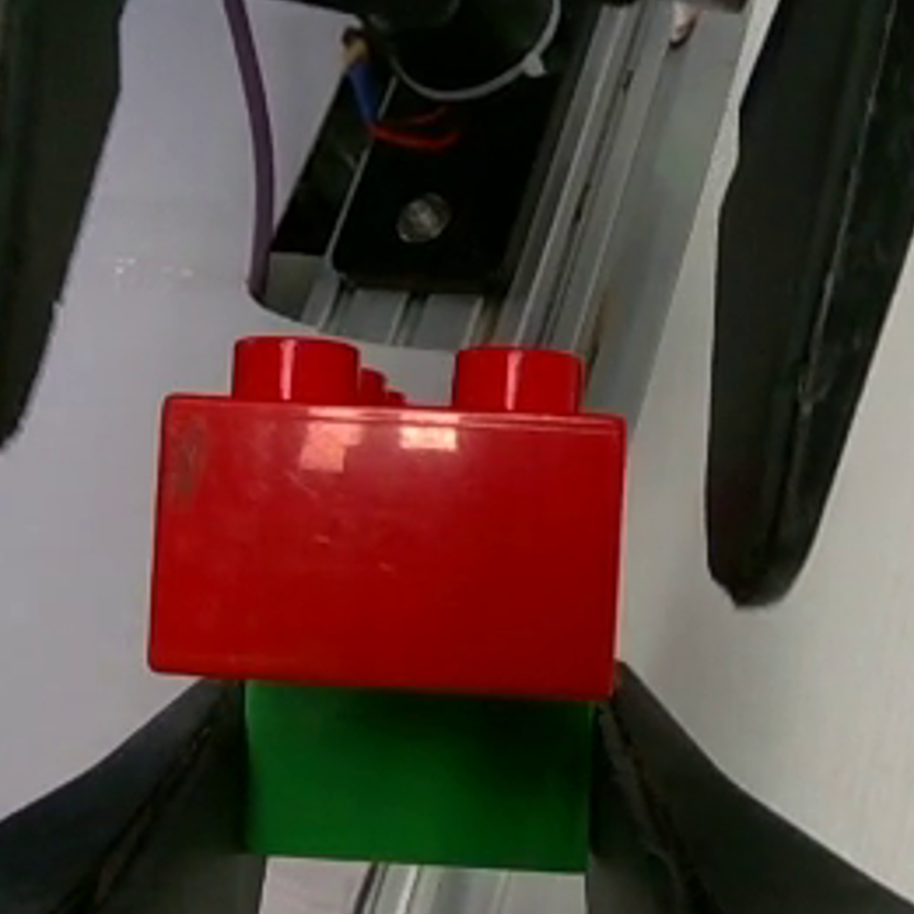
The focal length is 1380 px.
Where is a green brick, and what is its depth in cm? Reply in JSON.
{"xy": [365, 779], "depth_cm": 11.6}
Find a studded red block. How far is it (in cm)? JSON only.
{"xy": [358, 537], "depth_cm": 9.3}
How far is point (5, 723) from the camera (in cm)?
48.1
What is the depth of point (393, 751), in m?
0.116
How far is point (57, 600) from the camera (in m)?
0.495
